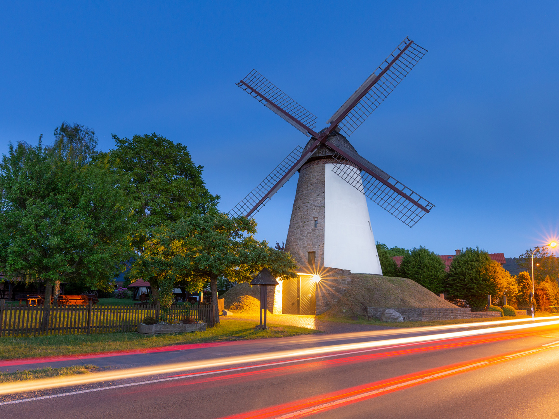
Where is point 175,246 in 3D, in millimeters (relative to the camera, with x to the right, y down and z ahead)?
(-5140, 1855, 19647)

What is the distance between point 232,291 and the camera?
33461 millimetres

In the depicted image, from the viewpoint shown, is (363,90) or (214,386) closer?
(214,386)

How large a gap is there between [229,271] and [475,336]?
40.3 ft

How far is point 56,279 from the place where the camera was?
17.6 m

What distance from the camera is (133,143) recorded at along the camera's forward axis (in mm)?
33446

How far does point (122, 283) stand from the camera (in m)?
63.3

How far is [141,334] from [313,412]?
1203 centimetres

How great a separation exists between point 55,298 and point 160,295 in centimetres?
836

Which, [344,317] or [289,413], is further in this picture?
[344,317]

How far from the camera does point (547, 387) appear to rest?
8.32 metres

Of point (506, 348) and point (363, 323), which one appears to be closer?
point (506, 348)

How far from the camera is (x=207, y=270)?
19.2 meters

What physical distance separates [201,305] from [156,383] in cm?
1187

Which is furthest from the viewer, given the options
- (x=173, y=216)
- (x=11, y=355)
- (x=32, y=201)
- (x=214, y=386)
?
(x=173, y=216)

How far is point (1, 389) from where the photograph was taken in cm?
727

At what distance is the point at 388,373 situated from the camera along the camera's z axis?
9411 millimetres

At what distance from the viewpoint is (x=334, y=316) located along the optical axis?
27539 millimetres

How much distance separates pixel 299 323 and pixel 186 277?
7435 mm

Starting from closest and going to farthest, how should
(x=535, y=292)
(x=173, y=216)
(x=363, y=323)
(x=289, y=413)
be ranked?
(x=289, y=413), (x=363, y=323), (x=173, y=216), (x=535, y=292)

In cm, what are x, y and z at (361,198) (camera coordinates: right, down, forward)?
(714, -92, 3436)

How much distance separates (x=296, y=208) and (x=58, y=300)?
20.4m

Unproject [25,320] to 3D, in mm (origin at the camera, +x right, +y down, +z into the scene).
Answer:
(-13449, 5897, 21022)
